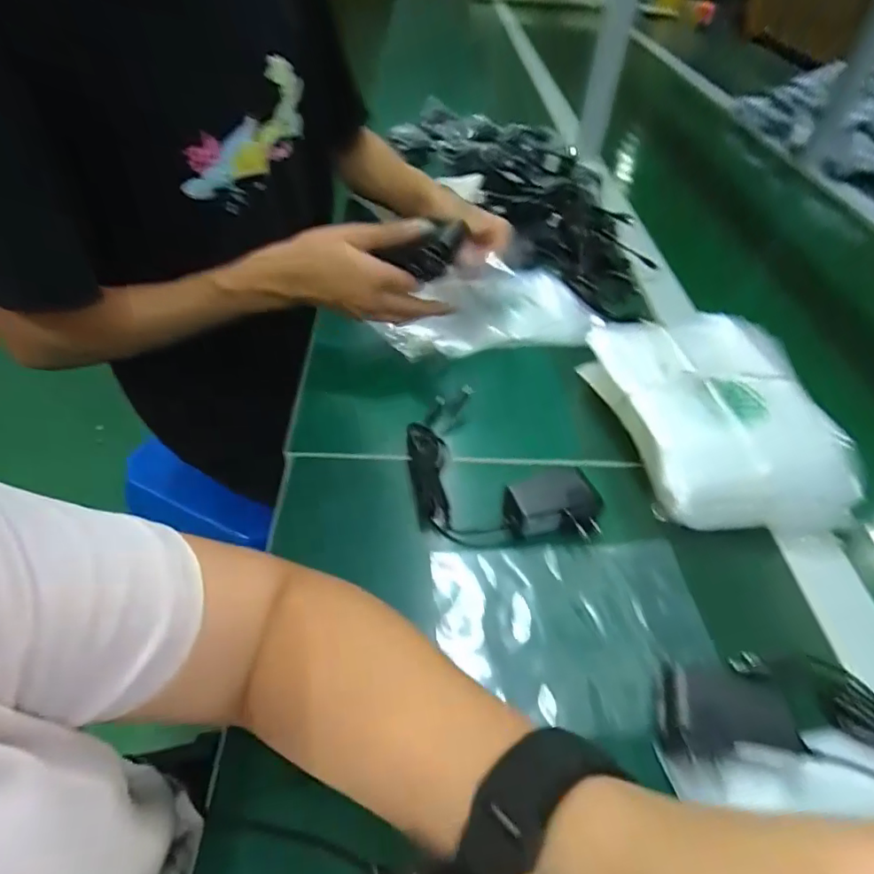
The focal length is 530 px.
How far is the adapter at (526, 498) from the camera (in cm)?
45.5
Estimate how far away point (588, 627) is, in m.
0.359
